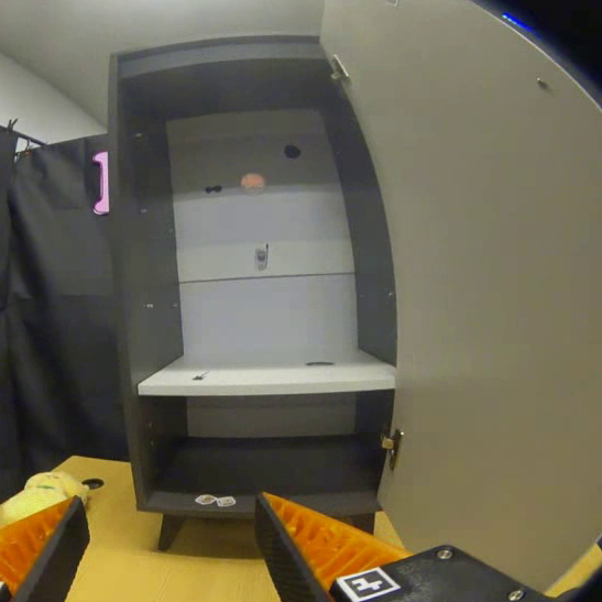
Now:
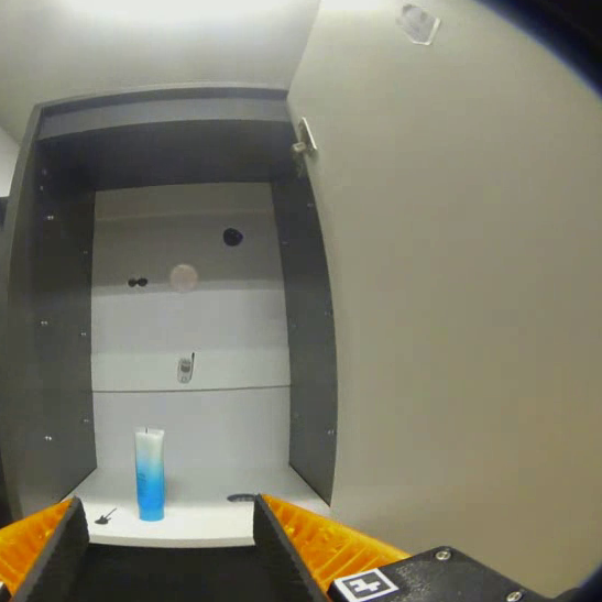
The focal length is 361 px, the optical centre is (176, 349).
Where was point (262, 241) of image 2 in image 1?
[318, 154]
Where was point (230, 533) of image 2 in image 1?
[310, 375]
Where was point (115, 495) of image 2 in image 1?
[206, 364]
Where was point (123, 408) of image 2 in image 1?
[208, 295]
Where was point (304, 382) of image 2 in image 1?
[364, 265]
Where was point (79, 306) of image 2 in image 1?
[164, 210]
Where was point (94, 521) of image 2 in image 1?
[191, 379]
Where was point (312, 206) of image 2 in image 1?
[352, 119]
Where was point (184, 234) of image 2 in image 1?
[249, 151]
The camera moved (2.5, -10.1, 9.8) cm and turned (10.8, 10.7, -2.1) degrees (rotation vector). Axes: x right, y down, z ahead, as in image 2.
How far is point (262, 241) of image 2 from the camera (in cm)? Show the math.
In image 1: (318, 154)
Lens distortion: too large to triangulate
Depth ≈ 63.0 cm
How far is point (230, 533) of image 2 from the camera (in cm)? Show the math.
In image 1: (310, 375)
Lens distortion: too large to triangulate
Depth ≈ 33.5 cm
